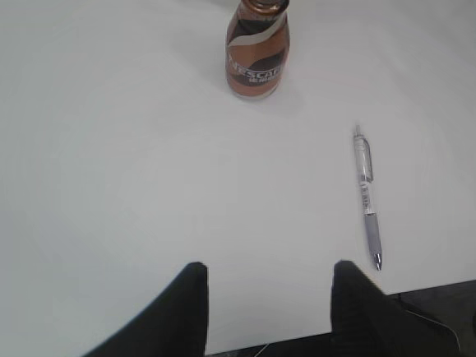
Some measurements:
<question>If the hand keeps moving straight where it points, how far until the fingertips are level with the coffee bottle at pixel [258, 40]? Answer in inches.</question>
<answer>9.6 in</answer>
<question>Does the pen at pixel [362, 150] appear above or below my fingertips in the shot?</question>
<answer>Above</answer>
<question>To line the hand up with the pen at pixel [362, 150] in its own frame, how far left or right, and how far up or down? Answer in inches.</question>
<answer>3.9 in right, 1.8 in down</answer>
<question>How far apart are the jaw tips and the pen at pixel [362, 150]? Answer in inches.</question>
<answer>12.7 in</answer>
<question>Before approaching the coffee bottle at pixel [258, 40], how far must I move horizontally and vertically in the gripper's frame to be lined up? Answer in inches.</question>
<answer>0.3 in left, 2.5 in up</answer>
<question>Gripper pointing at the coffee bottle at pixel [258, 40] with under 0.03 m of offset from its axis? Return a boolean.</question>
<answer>False</answer>
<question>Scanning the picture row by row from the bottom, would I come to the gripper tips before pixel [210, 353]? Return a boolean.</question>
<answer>False</answer>
